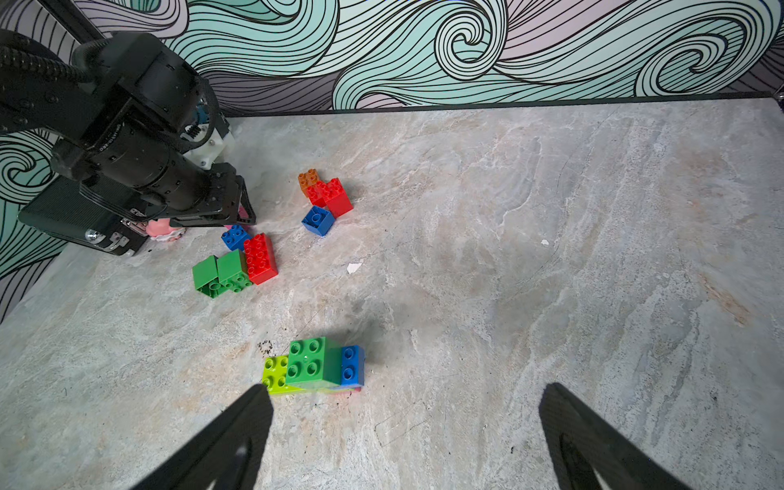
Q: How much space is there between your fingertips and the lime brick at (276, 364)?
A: 0.215 m
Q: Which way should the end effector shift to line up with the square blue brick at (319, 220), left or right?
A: Left
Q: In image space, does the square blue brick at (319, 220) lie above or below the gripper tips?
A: Above
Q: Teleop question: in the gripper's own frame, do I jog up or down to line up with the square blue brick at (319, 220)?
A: Down
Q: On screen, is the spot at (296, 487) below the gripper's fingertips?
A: Yes
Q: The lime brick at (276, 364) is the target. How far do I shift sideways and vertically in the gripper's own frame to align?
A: Left: 0.120 m and down: 0.128 m
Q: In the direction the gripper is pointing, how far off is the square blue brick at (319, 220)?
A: 0.303 m
